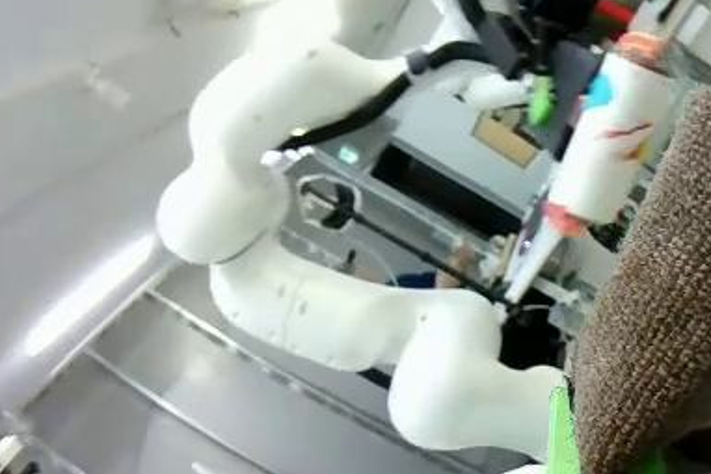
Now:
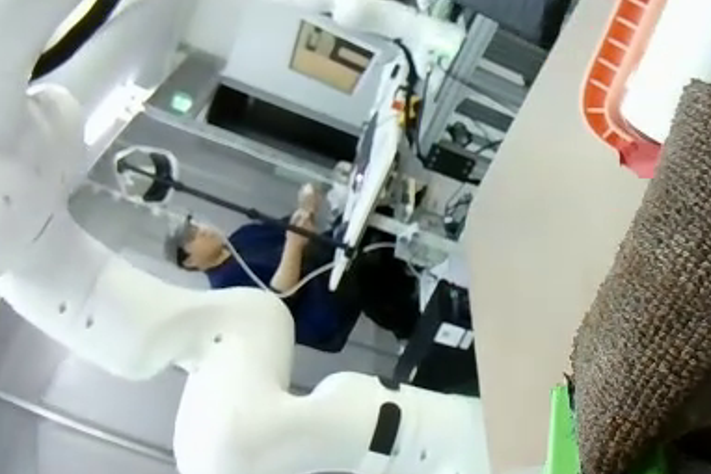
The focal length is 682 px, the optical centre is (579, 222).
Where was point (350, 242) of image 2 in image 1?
[513, 299]
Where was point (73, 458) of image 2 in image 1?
[185, 453]
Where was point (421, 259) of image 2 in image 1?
[574, 328]
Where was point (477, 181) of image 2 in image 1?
hidden
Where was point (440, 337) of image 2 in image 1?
hidden
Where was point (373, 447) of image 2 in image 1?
hidden
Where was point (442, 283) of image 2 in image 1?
hidden
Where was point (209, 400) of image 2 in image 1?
[435, 356]
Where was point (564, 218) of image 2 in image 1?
out of view
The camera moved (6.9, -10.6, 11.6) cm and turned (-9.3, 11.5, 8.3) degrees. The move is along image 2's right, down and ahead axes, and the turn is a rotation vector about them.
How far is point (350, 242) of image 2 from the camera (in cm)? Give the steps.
In image 1: (513, 299)
Lens distortion: too large to triangulate
Estimated depth ≈ 213.0 cm
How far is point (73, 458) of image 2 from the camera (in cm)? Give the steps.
In image 1: (185, 453)
Lens distortion: too large to triangulate
Estimated depth ≈ 232.3 cm
